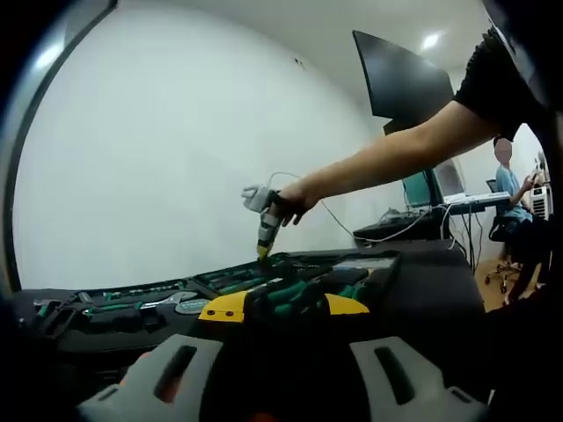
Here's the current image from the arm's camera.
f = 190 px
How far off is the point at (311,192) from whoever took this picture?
423 mm
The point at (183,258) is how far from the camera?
543 mm
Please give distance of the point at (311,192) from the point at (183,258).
466 mm
